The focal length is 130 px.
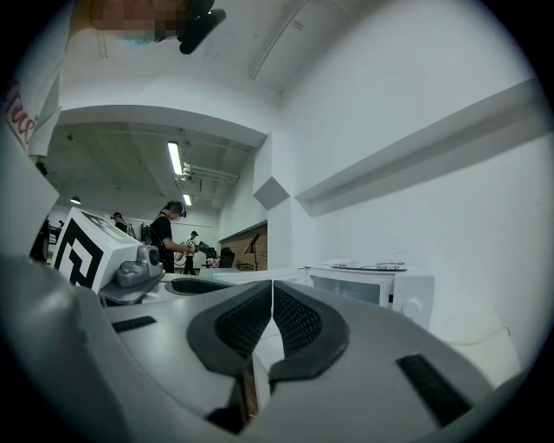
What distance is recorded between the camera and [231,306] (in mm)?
63

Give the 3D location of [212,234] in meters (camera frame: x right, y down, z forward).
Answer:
(-2.688, 0.643, 5.067)

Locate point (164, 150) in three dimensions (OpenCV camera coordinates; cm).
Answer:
(-285.0, -170.0, 245.5)

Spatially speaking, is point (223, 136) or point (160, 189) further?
point (160, 189)

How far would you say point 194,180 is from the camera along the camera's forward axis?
3.246 m

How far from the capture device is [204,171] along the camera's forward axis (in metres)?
2.793

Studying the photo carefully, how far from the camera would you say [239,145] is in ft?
8.234

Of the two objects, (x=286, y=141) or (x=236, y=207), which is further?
(x=236, y=207)

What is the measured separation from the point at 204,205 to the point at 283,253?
5.282 m

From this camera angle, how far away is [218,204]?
5.107 metres

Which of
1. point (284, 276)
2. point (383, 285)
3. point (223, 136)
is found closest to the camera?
point (383, 285)

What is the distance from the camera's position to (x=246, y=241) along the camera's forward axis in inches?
93.59

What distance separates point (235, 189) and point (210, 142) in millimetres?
1257

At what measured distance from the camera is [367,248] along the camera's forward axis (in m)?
0.609

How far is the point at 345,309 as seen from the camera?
2.37 inches

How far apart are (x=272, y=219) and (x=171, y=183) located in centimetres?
476.7

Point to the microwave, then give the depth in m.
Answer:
(381,290), 0.270 m

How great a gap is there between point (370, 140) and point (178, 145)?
123.37 inches
